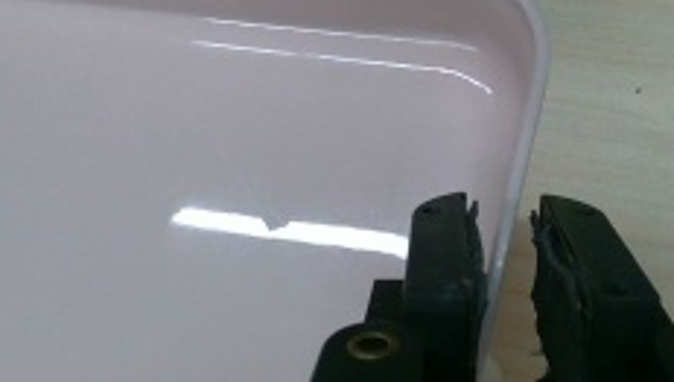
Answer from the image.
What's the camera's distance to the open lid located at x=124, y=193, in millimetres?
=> 200 millimetres
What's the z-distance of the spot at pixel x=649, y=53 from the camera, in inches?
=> 7.8 inches
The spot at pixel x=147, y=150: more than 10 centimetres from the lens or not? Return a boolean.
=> true
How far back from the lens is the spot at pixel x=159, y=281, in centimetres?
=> 19.2 centimetres
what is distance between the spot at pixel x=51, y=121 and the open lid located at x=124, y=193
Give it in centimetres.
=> 3.4 centimetres
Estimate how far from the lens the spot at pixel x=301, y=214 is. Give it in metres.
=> 0.180 metres
